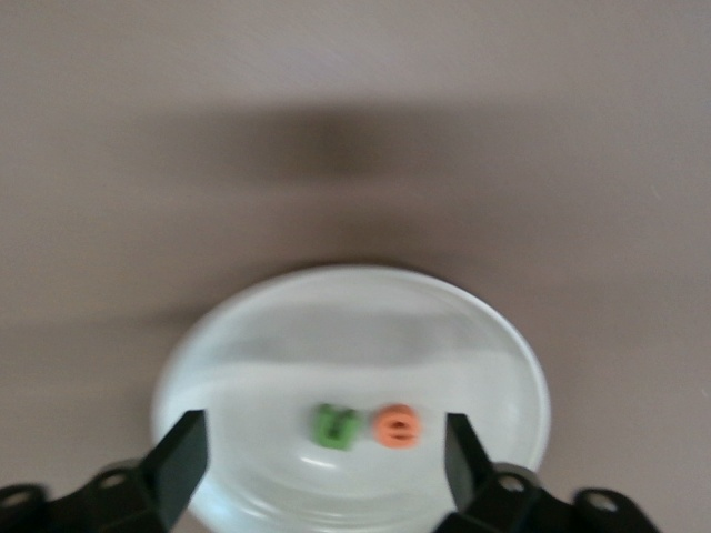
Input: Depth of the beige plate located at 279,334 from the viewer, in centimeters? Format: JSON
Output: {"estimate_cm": 21.6}
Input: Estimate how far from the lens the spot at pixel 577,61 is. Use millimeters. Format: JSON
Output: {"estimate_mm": 180}
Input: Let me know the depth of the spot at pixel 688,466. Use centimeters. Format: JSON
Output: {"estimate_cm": 26.6}
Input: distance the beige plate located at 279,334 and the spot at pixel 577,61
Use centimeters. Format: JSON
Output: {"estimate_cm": 18.2}
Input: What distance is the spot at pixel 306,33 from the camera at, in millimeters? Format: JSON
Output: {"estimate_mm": 173}
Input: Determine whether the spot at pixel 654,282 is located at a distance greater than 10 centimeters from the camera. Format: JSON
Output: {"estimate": true}
